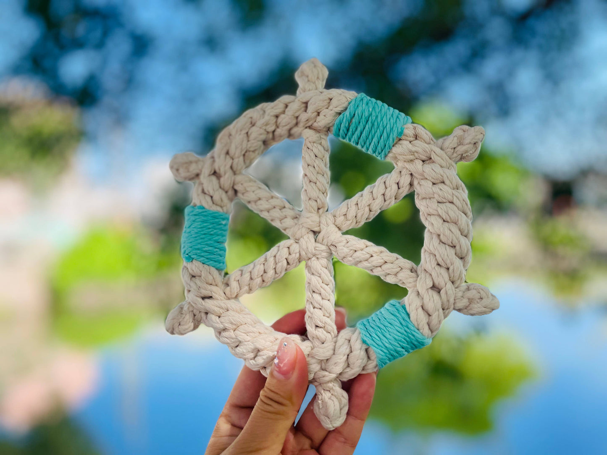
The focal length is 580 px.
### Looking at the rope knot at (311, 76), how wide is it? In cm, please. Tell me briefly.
About 1.5 cm.

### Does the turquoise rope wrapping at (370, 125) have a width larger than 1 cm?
yes

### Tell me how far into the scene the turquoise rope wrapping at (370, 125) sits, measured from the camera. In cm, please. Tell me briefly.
Somewhere near 25.8 cm.

